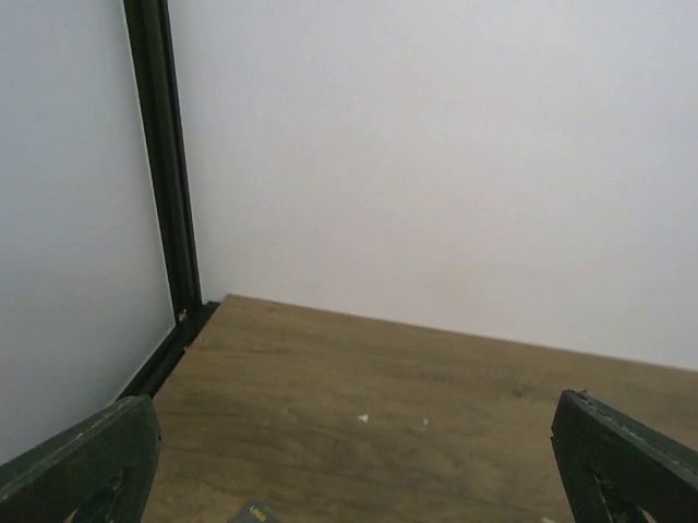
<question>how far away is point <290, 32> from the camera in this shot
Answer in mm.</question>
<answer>414mm.</answer>
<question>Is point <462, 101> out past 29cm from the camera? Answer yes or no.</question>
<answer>Yes.</answer>
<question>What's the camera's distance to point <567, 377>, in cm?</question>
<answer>50.2cm.</answer>
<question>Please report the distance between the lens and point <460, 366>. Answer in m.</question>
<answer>0.504m.</answer>
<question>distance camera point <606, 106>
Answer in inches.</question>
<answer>15.9in.</answer>
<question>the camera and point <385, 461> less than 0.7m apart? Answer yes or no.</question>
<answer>Yes.</answer>
